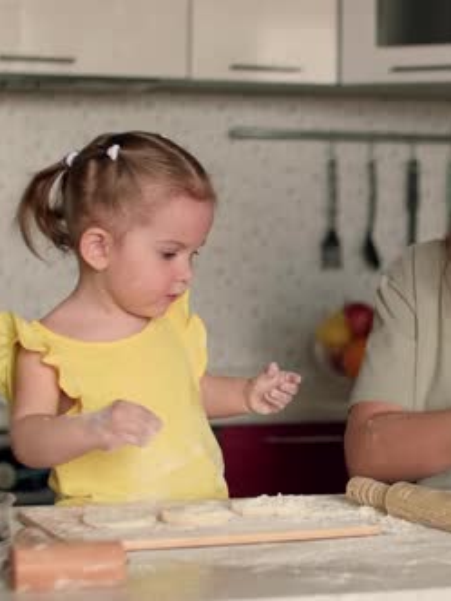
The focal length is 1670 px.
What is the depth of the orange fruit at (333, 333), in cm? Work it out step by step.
Edges: (316, 342), (347, 319)
Real span ≈ 8.8 cm
Span in pixels = sqrt((347 - 316)^2 + (342 - 319)^2) = 39 px
Distance from the camera = focal length * real span / span in pixels = 1670 * 8.8 / 39 = 376.8 cm
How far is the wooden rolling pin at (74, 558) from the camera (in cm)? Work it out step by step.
Edges: (8, 558), (126, 558)
Real span ≈ 9.7 cm
Span in pixels = 126 - 8 = 118 px
Distance from the camera = focal length * real span / span in pixels = 1670 * 9.7 / 118 = 137.3 cm
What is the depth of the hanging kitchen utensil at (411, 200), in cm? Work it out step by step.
Edges: (412, 144), (412, 243)
Real span ≈ 25.0 cm
Span in pixels = 243 - 144 = 99 px
Distance from the camera = focal length * real span / span in pixels = 1670 * 25.0 / 99 = 421.7 cm
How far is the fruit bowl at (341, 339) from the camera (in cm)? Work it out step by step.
Edges: (358, 301), (338, 374)
Real span ≈ 17.6 cm
Span in pixels = sqrt((358 - 338)^2 + (374 - 301)^2) = 76 px
Distance from the camera = focal length * real span / span in pixels = 1670 * 17.6 / 76 = 386.7 cm
